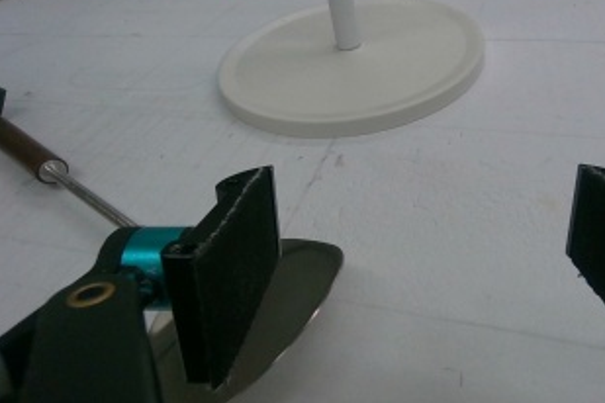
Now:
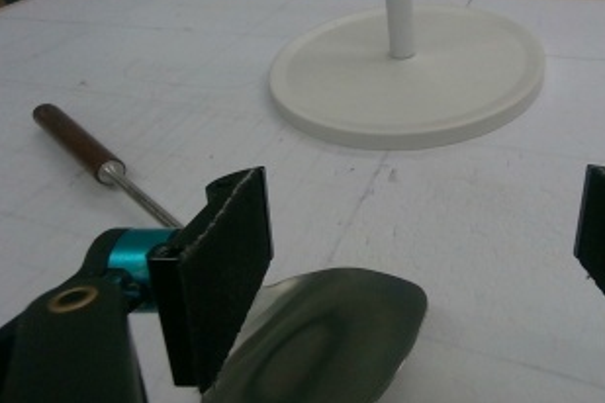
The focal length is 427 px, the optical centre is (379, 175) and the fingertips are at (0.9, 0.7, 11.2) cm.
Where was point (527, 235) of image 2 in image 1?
[466, 206]
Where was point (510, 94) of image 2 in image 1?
[450, 77]
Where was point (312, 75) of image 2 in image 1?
[260, 71]
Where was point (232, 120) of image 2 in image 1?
[182, 120]
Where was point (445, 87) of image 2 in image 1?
[389, 74]
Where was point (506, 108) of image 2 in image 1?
[446, 90]
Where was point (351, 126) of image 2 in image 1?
[298, 116]
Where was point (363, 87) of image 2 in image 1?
[310, 79]
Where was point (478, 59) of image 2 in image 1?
[421, 46]
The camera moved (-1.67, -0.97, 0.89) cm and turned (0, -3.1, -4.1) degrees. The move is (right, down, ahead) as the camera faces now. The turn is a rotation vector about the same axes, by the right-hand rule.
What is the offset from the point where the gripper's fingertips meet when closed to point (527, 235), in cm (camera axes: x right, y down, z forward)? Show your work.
Same point in image 1: (466, 206)
Lens distortion: small
With the camera's turn undone = (466, 206) rotated by (0, 3.1, 4.1) degrees = (488, 213)
Shift in x = 488 - 527 = -39 px
Pixels from centre = 488 - 379 = 109 px
Depth = (focal length · move right - pixels from centre · move ahead) / shift = (427 · (-1.67) - 109 · 0.89) / (-39) = (-713.09 - 97.01) / (-39) = -810.1 / (-39) = 20.8 cm
Right of the camera = (x - centre x) · depth / focal length = (527 - 379) · 20.8 / 427 = 7.2 cm
Down from the camera = (y - centre y) · depth / focal length = (235 - 175) · 20.8 / 427 = 2.9 cm
Offset = (right, down, depth) - fingertips = (7.2, 2.9, 20.8) - (0.9, 0.7, 11.2) = (6.3, 2.2, 9.6) cm
If I closed now, would that point be between the fingertips? no
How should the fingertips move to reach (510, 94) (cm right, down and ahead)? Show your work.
Same point in image 1: (450, 77)
Lens distortion: small
With the camera's turn undone = (450, 77) rotated by (0, 3.1, 4.1) degrees = (481, 82)
Shift in x = 481 - 510 = -29 px
Pixels from centre = 481 - 379 = 102 px
Depth = (focal length · move right - pixels from centre · move ahead) / shift = (427 · (-1.67) - 102 · 0.89) / (-29) = (-713.09 - 90.78) / (-29) = -803.87 / (-29) = 27.7 cm
Right of the camera = (x - centre x) · depth / focal length = (510 - 379) · 27.7 / 427 = 8.5 cm
Down from the camera = (y - centre y) · depth / focal length = (94 - 175) · 27.7 / 427 = -5.3 cm
Offset = (right, down, depth) - fingertips = (8.5, -5.3, 27.7) - (0.9, 0.7, 11.2) = (7.6, -6.0, 16.5) cm
If I closed now, would that point be between the fingertips? no
